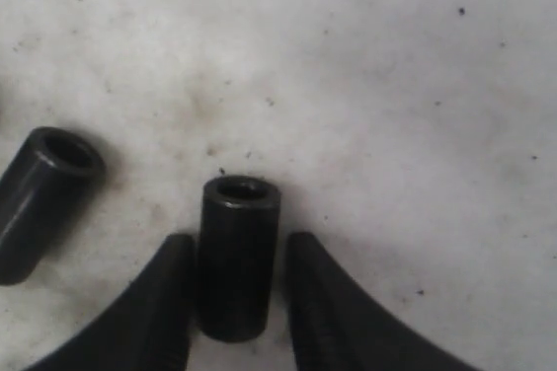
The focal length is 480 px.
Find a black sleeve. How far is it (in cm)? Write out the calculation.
Location: (239, 259)
Opposite edges: (228, 342), (244, 176)
Apparent size = √((244 - 228)² + (342 - 176)²) = 167 px
Real size ≈ 3.8 cm
Distance from the camera = focal length · real size / apparent size = 480 · 3.8 / 167 = 10.9 cm
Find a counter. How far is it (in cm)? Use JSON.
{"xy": [369, 67], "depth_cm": 11.2}
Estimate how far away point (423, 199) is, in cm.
11.9
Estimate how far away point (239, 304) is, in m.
0.108
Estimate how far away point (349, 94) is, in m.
0.113
